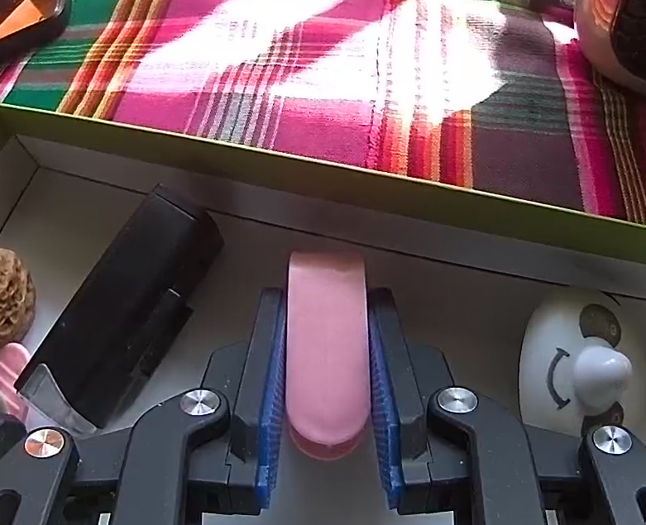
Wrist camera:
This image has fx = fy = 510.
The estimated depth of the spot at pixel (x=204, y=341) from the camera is 13.2 centimeters.
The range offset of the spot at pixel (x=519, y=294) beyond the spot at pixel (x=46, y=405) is 2.7 centimeters.
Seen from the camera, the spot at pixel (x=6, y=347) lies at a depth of 11.7 centimeters.
